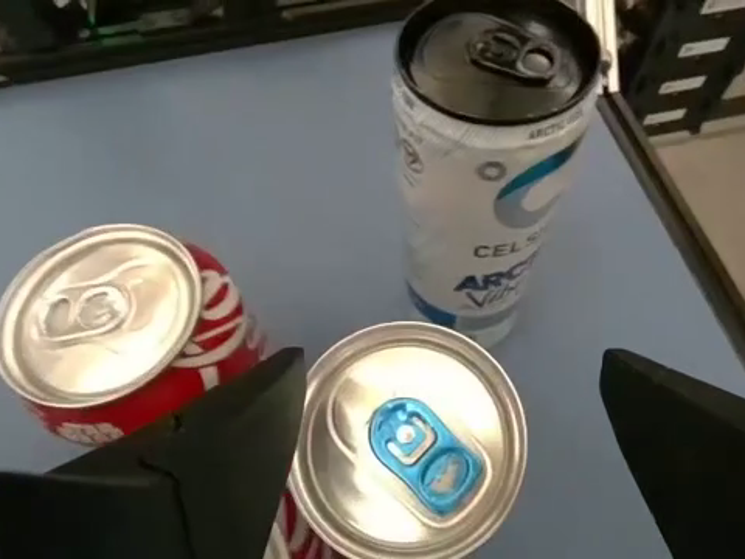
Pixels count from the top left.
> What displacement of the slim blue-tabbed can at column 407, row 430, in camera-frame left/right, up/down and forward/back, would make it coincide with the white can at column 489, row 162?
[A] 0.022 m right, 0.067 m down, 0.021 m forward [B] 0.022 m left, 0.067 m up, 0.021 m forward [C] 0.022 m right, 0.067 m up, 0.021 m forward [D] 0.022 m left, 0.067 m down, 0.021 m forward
C
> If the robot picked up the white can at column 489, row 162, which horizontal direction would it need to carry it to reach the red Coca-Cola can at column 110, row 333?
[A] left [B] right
A
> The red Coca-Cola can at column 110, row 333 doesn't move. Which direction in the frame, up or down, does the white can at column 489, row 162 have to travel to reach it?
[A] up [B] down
B
